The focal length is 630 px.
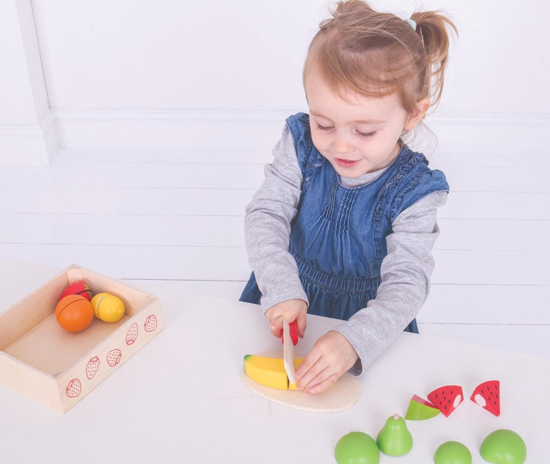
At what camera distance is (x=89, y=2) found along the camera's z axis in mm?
2364

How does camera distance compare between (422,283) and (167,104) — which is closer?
(422,283)

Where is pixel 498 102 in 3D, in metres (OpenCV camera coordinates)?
(0.90, -0.52, 2.60)

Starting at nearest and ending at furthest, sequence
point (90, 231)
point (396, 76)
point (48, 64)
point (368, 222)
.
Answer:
point (396, 76) < point (368, 222) < point (90, 231) < point (48, 64)

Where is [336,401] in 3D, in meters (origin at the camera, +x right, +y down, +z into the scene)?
(0.07, 0.21, 0.77)

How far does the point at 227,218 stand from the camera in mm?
2163

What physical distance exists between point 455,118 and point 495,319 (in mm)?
1114

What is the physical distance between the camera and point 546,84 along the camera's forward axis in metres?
2.57

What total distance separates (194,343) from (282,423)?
0.60 ft

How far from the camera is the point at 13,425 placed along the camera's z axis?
2.36ft

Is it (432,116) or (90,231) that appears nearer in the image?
(90,231)

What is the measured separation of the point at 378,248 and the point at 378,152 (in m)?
0.21

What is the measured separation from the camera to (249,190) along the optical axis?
91.7 inches

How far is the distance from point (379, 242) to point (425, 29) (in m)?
0.36

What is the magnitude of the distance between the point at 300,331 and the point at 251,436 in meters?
0.21

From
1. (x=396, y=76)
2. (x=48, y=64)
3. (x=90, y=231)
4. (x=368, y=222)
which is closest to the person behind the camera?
(x=396, y=76)

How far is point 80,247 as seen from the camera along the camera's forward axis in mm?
1985

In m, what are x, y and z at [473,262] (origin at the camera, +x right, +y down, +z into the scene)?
(0.62, 0.10, 1.99)

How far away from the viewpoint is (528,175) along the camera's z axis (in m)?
2.51

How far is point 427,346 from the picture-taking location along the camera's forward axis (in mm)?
871

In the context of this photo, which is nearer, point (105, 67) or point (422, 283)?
point (422, 283)

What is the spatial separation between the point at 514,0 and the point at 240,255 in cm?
142

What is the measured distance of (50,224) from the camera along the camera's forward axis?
210 centimetres
